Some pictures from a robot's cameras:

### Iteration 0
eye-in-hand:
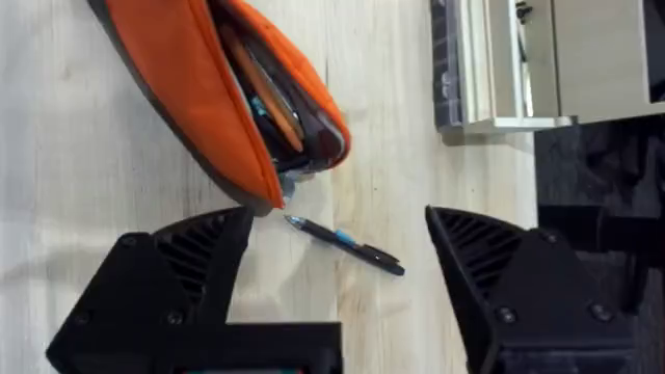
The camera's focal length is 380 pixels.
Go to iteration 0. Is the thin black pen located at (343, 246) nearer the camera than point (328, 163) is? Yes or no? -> No
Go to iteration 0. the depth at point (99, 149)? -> It's about 285 millimetres away.

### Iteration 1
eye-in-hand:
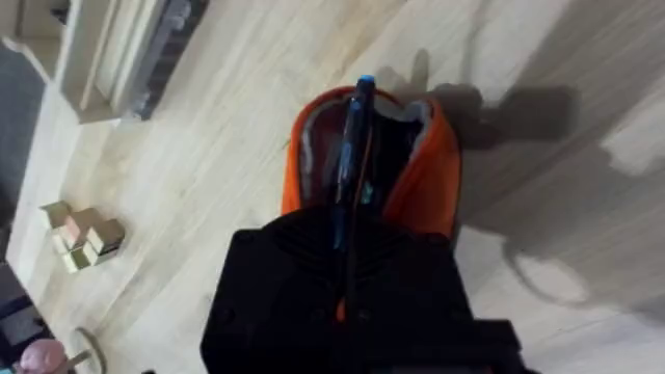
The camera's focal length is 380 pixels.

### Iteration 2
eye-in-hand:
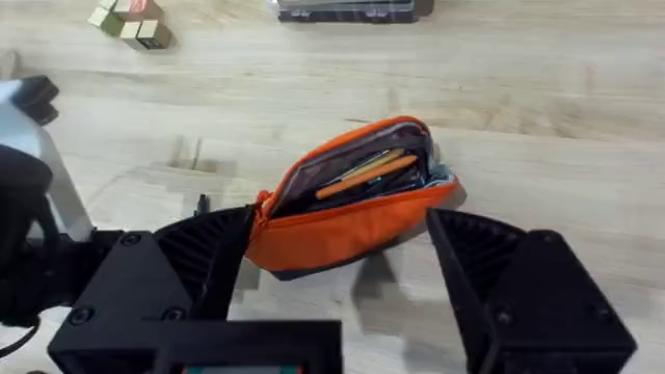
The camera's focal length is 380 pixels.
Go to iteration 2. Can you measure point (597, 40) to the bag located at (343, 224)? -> Just about 345 millimetres.
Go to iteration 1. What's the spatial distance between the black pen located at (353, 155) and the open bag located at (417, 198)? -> 47 millimetres
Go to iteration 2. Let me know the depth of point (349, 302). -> 409 millimetres or so.
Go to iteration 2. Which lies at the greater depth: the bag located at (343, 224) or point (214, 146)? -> Point (214, 146) is further away.
